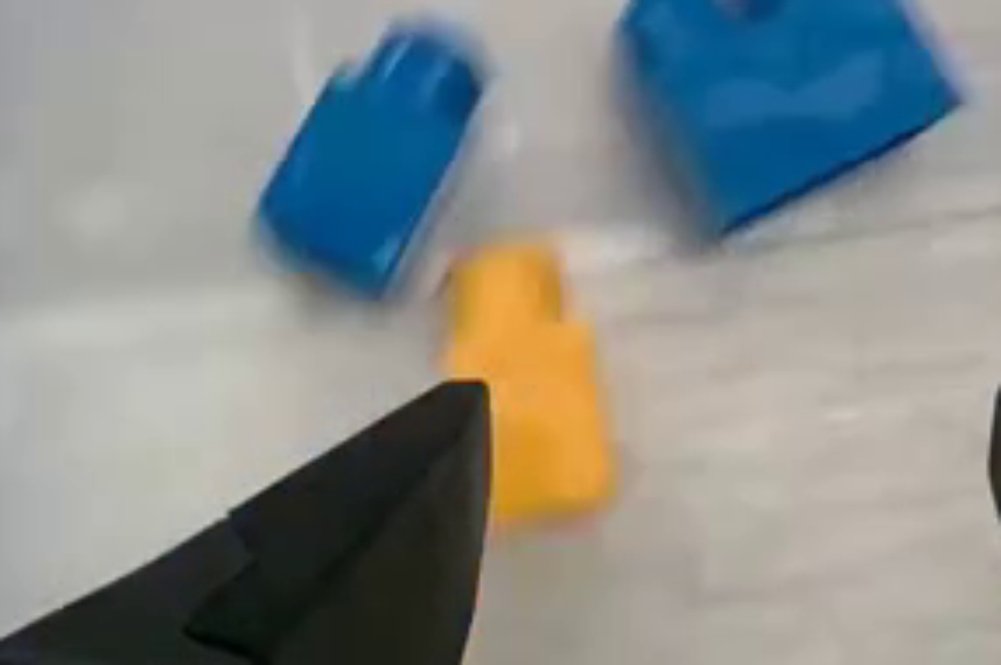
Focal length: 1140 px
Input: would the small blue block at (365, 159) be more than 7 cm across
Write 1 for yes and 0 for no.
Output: 0
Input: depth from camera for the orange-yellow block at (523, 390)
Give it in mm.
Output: 238 mm
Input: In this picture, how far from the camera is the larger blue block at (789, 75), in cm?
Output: 25.6 cm
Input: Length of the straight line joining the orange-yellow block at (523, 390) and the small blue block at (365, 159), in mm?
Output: 59 mm
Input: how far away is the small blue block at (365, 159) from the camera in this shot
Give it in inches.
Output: 9.5 in
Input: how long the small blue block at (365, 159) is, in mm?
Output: 63 mm
